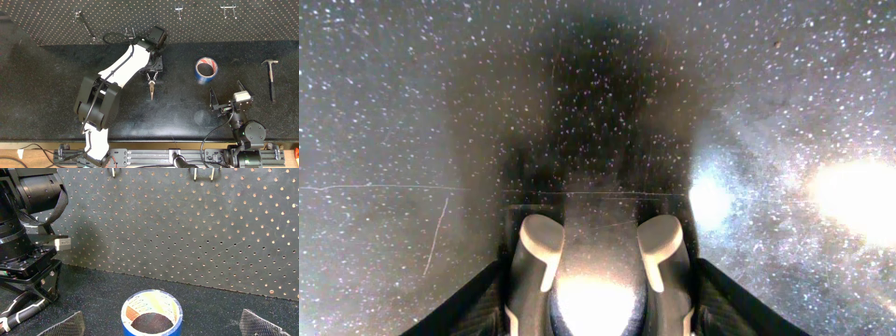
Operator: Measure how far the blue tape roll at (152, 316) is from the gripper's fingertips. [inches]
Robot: roughly 8.2 inches
